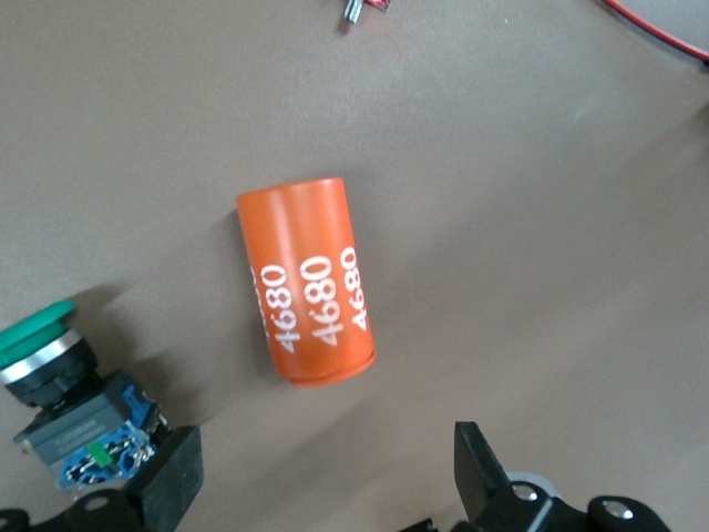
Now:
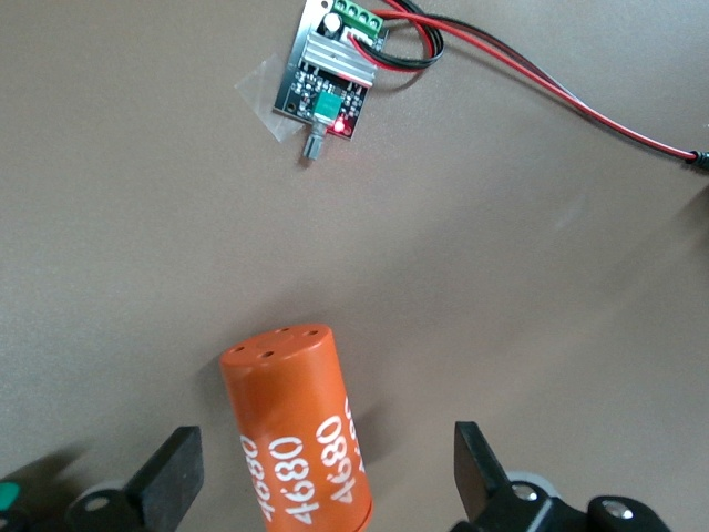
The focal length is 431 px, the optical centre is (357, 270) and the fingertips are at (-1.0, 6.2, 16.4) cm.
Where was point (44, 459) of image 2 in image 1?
[95, 289]
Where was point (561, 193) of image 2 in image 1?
[580, 83]
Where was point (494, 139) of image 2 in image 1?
[521, 23]
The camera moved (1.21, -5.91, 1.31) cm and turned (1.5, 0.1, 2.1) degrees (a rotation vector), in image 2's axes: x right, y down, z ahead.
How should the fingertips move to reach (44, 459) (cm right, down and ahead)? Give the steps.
Same point in image 1: (95, 289)
Lens distortion: small
Without the rotation = (95, 289) rotated by (-1.5, -0.1, -2.1) degrees = (95, 310)
Shift in y = 310 - 459 = -149 px
Pixels from centre = 310 - 270 = 40 px
Depth = (focal length × move down - pixels from centre × move ahead) / shift = (431 × (-5.91) - 40 × 1.31) / (-149) = (-2547.21 - 52.4) / (-149) = -2599.61 / (-149) = 17.4 cm
Right of the camera ≈ -12.8 cm
Down from the camera ≈ 7.7 cm
From the fingertips = (right, down, depth) - fingertips = (-12.8, 7.7, 17.4) - (-1.0, 6.2, 16.4) = (-11.8, 1.5, 1.0) cm
Between the fingers? no
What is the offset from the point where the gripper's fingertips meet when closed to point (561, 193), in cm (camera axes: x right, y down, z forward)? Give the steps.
Same point in image 1: (580, 83)
Lens distortion: small
Without the rotation = (580, 83) rotated by (-1.5, -0.1, -2.1) degrees = (570, 89)
Shift in y = 89 - 193 = -104 px
Pixels from centre = 89 - 270 = -181 px
Depth = (focal length × move down - pixels from centre × move ahead) / shift = (431 × (-5.91) - (-181) × 1.31) / (-104) = (-2547.21 - (-237.11)) / (-104) = -2310.1 / (-104) = 22.2 cm
Right of the camera = (x - centre x) × depth / focal length = (561 - 357) × 22.2 / 431 = 10.5 cm
Down from the camera = (y - centre y) × depth / focal length = (193 - 270) × 22.2 / 431 = -4.0 cm
From the fingertips = (right, down, depth) - fingertips = (10.5, -4.0, 22.2) - (-1.0, 6.2, 16.4) = (11.5, -10.2, 5.8) cm
Between the fingers? no
